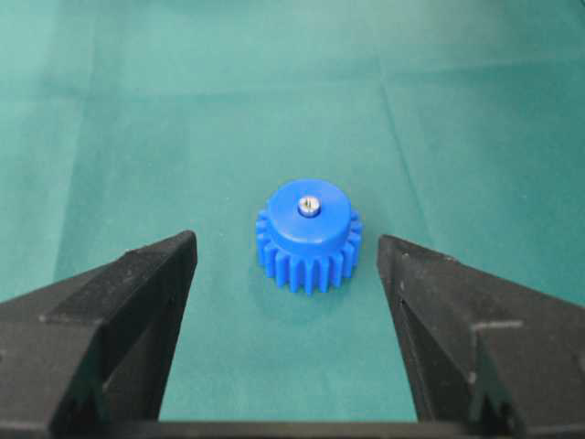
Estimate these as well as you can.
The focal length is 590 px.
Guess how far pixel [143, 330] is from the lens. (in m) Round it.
0.12 m.

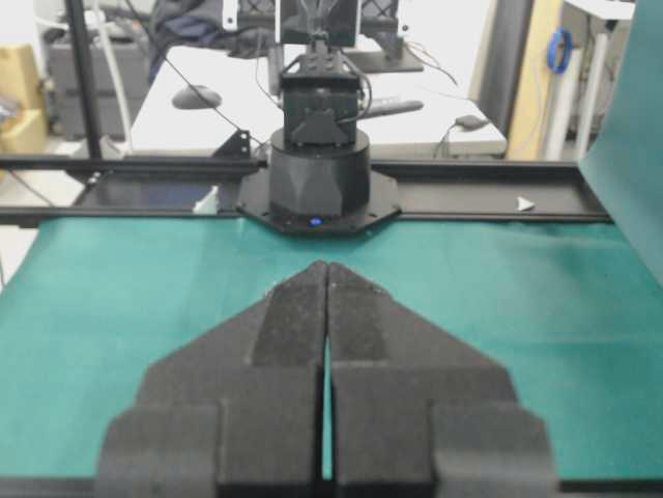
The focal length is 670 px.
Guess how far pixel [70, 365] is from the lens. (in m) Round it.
0.57 m.

